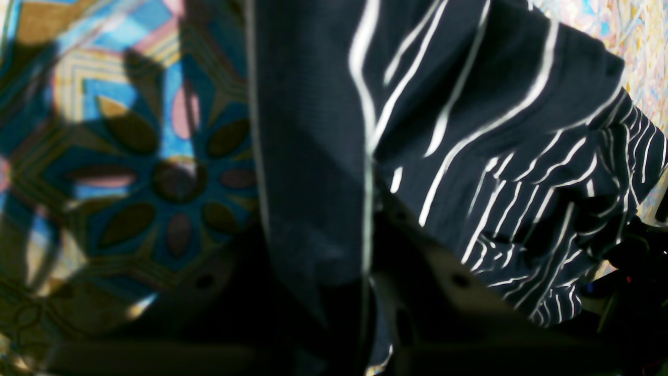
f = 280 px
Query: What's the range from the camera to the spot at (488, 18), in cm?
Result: 12.7 centimetres.
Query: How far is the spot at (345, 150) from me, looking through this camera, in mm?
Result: 80 millimetres or so.
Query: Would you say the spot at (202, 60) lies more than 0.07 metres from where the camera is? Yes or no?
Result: Yes
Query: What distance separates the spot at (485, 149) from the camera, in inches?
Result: Depth: 6.4 inches.
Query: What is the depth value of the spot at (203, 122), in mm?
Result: 97 millimetres.
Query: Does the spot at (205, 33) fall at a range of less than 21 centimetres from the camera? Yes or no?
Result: Yes
